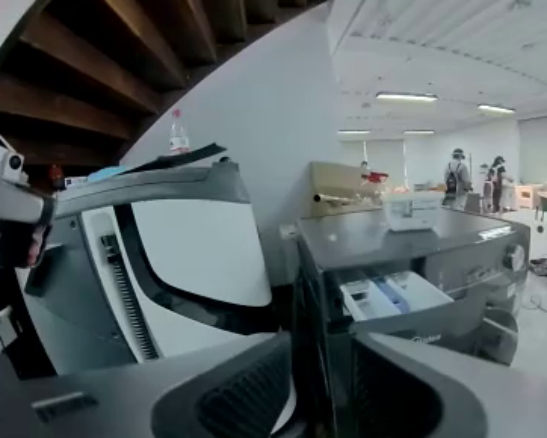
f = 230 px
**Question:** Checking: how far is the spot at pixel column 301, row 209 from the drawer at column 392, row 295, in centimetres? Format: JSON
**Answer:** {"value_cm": 147.4}

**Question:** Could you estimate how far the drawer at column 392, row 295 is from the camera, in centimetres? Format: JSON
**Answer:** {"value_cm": 37.0}

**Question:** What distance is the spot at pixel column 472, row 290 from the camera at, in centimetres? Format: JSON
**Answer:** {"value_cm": 36.3}

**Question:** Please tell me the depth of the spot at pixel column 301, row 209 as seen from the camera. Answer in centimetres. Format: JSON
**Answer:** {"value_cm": 182.7}

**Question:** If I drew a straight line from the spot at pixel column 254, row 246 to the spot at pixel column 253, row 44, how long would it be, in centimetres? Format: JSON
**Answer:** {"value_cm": 170.2}

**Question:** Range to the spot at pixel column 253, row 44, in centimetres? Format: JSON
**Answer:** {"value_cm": 154.2}

